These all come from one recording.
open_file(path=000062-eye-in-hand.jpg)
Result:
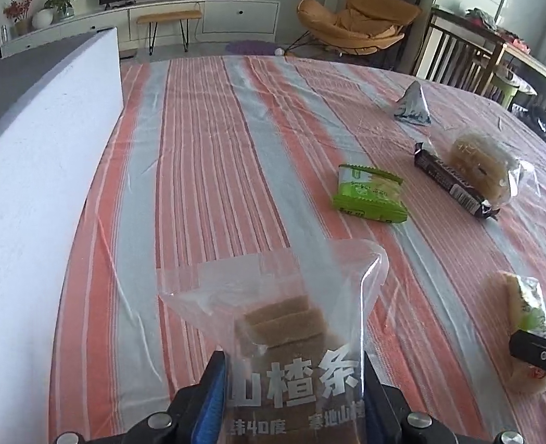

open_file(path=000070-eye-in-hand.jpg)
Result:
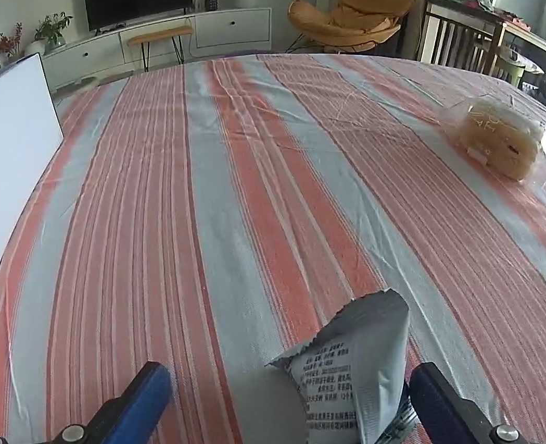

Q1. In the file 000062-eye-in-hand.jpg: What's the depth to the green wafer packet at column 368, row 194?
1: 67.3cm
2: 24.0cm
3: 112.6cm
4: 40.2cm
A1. 2

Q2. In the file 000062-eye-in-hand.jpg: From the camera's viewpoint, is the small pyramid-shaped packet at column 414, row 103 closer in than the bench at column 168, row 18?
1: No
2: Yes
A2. 2

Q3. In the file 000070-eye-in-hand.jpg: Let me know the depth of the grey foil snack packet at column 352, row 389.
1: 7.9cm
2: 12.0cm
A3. 1

